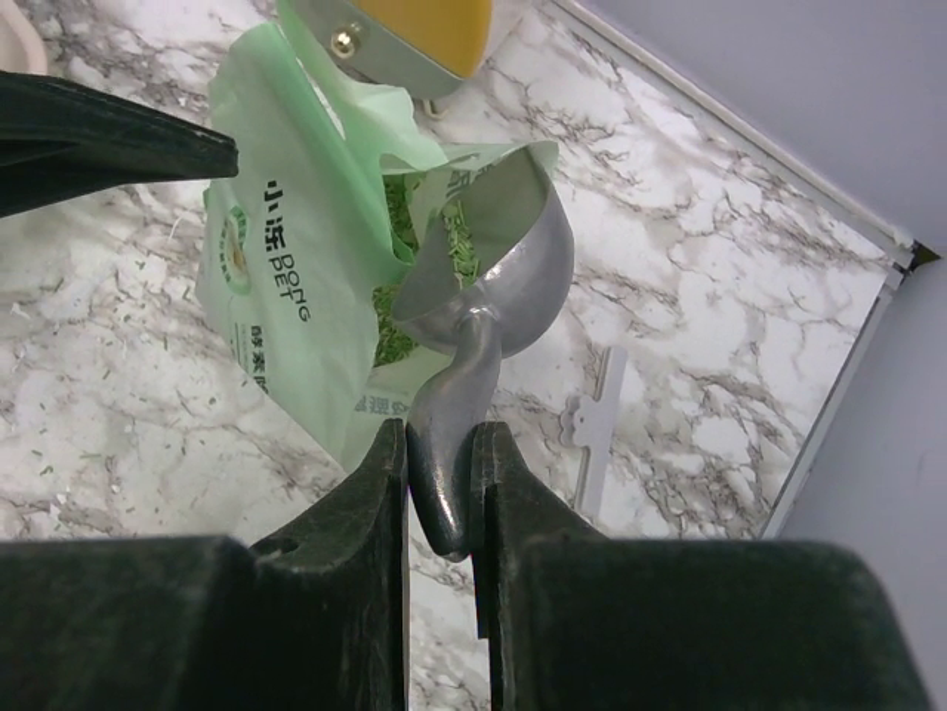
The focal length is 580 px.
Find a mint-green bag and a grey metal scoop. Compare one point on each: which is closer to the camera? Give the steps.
Mint-green bag: at (301, 245), depth: about 26.4 cm
Grey metal scoop: at (484, 322), depth: about 19.4 cm
Comparison: 19.4 < 26.4
Closer: grey metal scoop
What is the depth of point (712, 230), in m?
0.569
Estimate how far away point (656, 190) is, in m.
0.569
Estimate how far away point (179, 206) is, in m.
0.496
